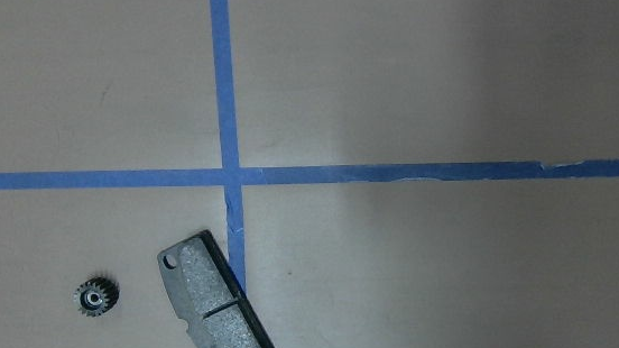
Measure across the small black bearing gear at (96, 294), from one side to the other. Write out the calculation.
Real span ≈ 2.0 cm
Edges: (88, 281), (106, 311)
Span in the image = √((106 - 88)² + (311 - 281)²) = 35 px
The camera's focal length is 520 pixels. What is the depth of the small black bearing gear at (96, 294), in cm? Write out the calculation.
Depth = focal length · real span / span in the image = 520 · 2.0 / 35 = 29.7 cm
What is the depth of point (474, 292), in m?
0.307
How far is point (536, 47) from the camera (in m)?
0.285
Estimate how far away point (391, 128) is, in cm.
29.5
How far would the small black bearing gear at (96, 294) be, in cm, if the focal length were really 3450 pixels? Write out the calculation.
Depth = focal length · real span / span in the image = 3450 · 2.0 / 35 = 197.1 cm
